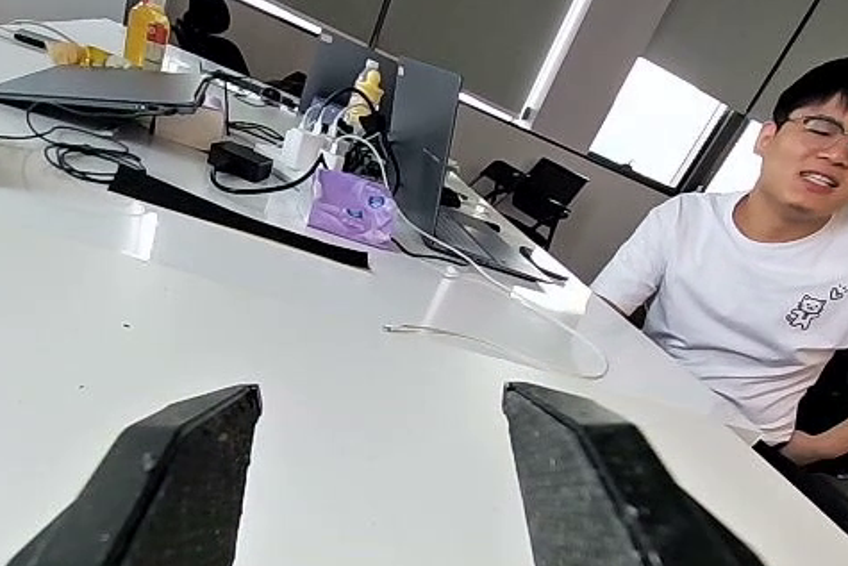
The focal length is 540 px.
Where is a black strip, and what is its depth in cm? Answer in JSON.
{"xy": [133, 184], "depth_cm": 56.3}
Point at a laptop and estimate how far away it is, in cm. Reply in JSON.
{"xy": [427, 91], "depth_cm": 85.2}
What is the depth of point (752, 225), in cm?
93.6
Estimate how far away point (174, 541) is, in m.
0.066
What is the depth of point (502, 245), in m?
1.058
